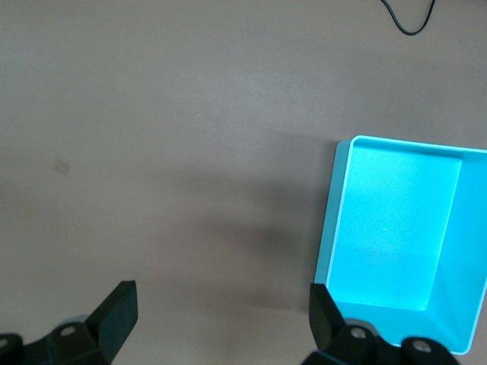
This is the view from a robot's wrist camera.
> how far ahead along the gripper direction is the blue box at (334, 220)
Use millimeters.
290 millimetres.
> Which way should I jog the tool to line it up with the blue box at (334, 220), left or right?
Right.
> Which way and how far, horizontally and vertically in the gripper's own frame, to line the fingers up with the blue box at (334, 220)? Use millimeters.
152 millimetres to the right and 31 millimetres down.
